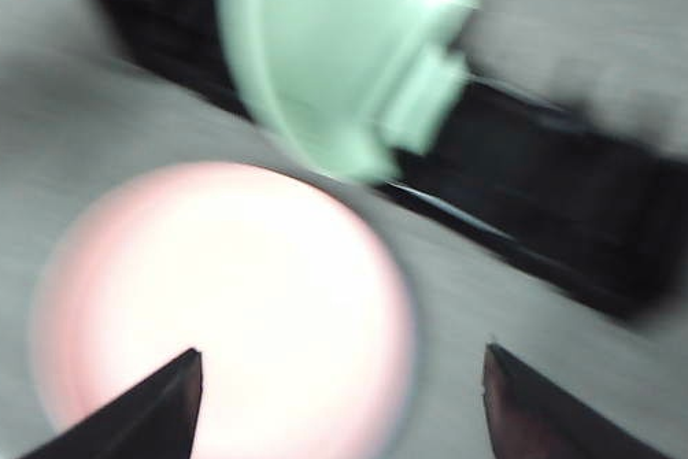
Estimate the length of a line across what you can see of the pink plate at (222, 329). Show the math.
True size ≈ 25.3 cm
Edge pixels: (73, 227), (385, 446)
Size in the image = √((385 - 73)² + (446 - 227)²) = 381 px
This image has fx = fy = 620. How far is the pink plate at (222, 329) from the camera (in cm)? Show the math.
Depth = focal length × true size / size in the image = 620 × 25.3 / 381 = 41.2 cm
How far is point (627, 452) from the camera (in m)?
0.08
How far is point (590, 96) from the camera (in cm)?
44.3
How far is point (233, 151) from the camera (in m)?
0.44
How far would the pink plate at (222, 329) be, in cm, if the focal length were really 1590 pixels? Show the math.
Depth = focal length × true size / size in the image = 1590 × 25.3 / 381 = 105.6 cm
